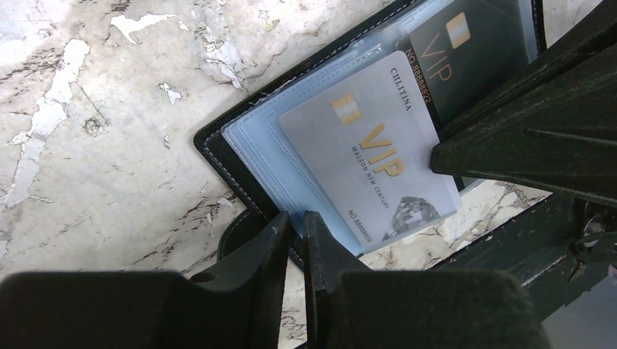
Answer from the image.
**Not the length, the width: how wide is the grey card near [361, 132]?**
5 cm

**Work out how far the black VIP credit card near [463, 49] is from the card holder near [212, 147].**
11 cm

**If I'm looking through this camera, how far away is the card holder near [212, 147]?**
13 cm

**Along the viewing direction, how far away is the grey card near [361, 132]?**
13 cm

